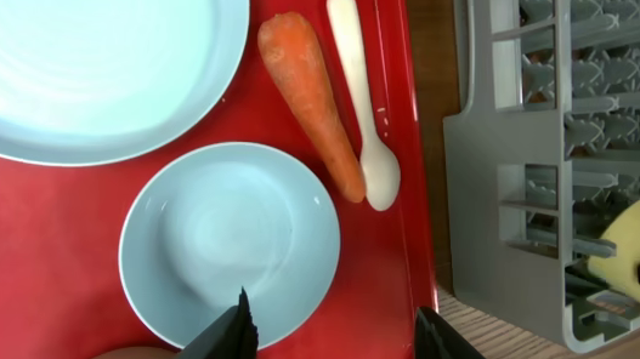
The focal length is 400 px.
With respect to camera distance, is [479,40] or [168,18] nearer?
[168,18]

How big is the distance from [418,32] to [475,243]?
0.17m

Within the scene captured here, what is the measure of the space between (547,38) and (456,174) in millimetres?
117

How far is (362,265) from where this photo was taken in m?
0.30

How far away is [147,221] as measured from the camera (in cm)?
22.1

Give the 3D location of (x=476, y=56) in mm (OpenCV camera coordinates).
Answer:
(110, -86, 273)

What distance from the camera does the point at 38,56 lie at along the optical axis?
0.21 metres

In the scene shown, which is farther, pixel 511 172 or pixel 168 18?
pixel 511 172

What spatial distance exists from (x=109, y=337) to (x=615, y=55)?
484 mm

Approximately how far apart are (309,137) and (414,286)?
5.95 inches

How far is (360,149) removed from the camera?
284 mm

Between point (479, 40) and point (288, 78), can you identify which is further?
point (479, 40)

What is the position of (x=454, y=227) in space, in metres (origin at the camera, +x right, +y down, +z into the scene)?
(0.112, 0.040, 0.322)

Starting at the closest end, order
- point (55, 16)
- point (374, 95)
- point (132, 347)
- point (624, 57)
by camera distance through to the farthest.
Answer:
point (55, 16) → point (132, 347) → point (374, 95) → point (624, 57)

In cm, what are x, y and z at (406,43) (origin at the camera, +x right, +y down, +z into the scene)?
(6.1, -9.7, 27.8)

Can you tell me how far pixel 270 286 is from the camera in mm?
265

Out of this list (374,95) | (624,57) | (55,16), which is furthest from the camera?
(624,57)

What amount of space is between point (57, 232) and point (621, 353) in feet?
1.86

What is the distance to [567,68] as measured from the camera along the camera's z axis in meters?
0.22

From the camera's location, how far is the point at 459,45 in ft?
1.01

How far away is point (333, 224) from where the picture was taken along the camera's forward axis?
0.23 metres

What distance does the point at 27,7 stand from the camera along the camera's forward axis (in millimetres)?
209

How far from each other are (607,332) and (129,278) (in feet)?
1.02
